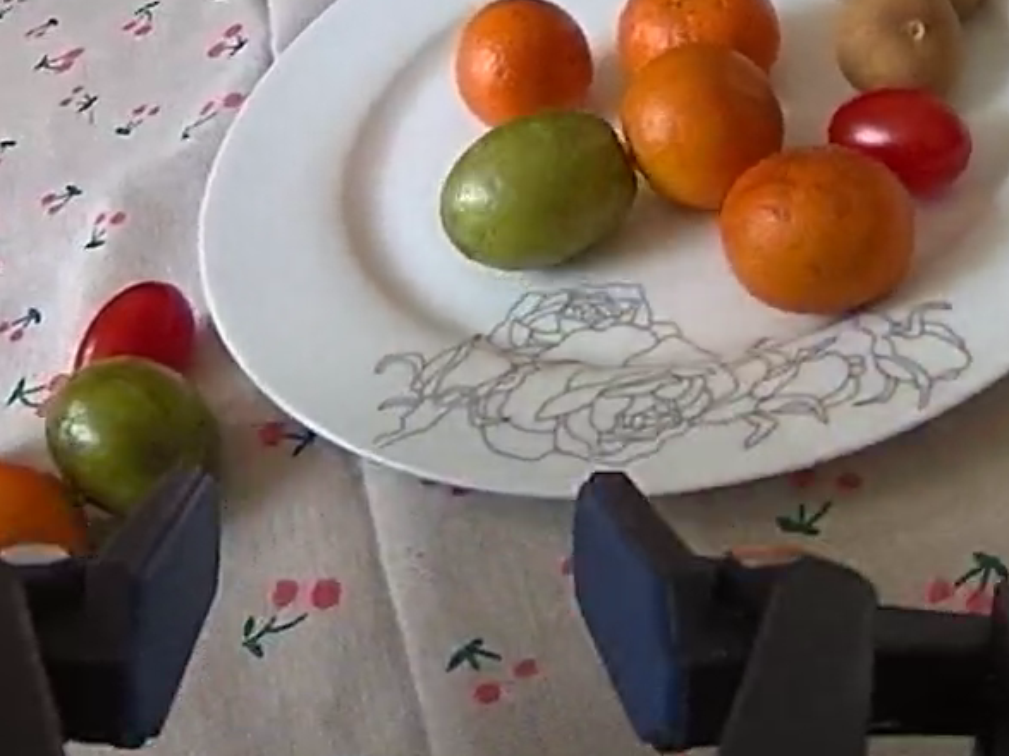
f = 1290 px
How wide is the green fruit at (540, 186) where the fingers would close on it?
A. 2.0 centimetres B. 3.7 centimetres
B

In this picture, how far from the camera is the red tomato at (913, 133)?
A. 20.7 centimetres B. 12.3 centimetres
A

